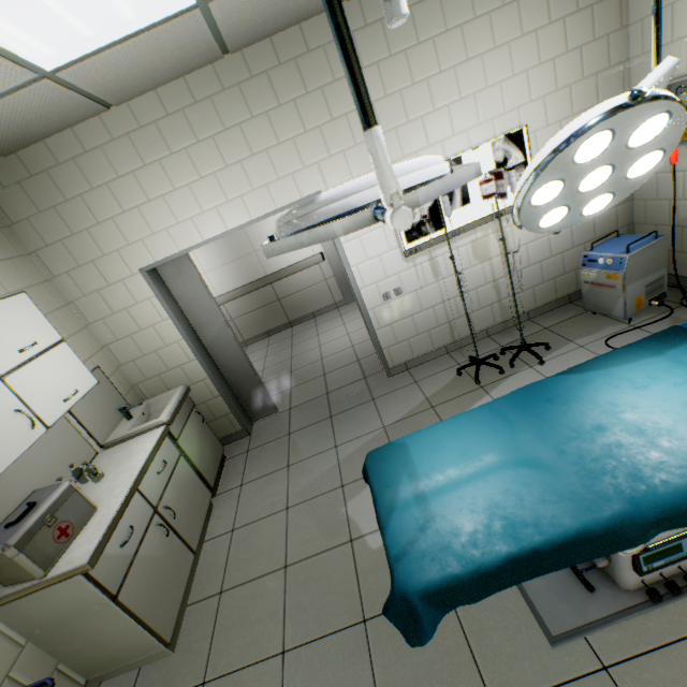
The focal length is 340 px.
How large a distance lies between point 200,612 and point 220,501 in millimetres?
975

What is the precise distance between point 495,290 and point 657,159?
242 cm

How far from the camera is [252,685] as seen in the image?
1.88m

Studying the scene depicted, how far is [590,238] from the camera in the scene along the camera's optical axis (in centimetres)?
369

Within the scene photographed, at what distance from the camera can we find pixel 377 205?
86cm

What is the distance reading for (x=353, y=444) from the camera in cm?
324

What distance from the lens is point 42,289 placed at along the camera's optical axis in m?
3.03

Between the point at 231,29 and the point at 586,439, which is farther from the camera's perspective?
the point at 231,29

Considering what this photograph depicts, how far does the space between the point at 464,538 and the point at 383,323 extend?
8.81ft

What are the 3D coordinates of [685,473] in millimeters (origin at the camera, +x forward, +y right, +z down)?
(1151, 1146, 437)

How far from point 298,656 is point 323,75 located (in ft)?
13.4

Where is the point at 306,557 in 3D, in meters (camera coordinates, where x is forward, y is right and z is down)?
(2.42, -0.26, 1.51)

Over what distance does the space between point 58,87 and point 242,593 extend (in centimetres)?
353

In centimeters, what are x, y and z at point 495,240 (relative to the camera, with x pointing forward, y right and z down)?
(357, 158, -106)

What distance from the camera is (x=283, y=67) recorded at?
279 cm

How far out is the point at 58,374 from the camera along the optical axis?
2.34 metres

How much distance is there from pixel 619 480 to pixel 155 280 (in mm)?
3684

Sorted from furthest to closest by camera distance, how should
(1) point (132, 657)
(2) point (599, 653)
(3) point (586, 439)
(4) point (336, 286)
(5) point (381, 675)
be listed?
(4) point (336, 286) > (1) point (132, 657) > (5) point (381, 675) > (2) point (599, 653) > (3) point (586, 439)

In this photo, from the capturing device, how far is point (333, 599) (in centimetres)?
211

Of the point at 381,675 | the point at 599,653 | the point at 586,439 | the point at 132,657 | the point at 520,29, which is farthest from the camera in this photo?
the point at 520,29

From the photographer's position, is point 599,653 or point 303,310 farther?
point 303,310

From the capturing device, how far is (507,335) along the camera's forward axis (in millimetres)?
3850

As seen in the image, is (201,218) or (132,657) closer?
(132,657)
